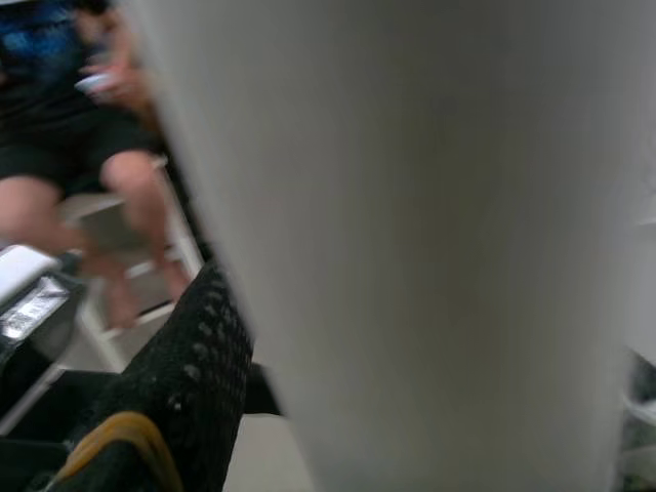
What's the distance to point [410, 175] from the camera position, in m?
That's 0.045 m.
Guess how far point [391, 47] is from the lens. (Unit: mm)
Roughly 34 mm.
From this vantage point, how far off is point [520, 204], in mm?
39 mm or so.
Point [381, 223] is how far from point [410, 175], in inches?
~0.3 in
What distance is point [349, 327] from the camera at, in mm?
It's roughly 60 mm from the lens.
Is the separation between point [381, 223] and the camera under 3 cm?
No.
